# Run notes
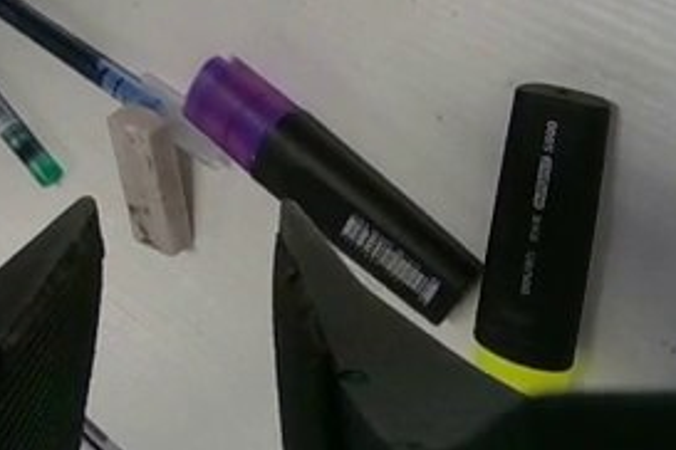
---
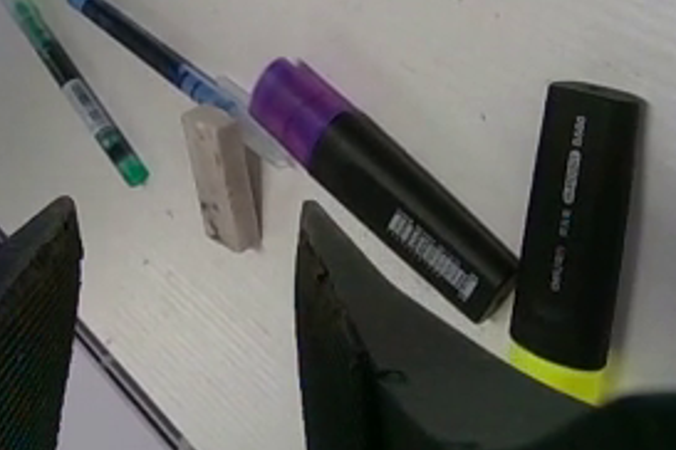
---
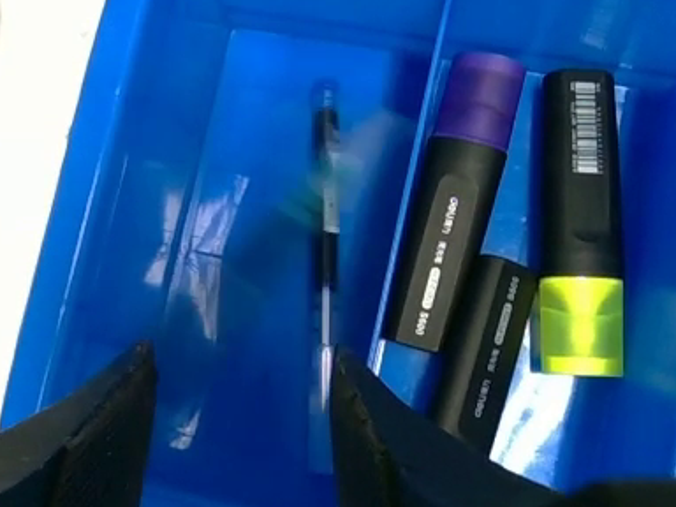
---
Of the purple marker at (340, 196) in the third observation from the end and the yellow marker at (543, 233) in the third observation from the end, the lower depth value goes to the yellow marker.
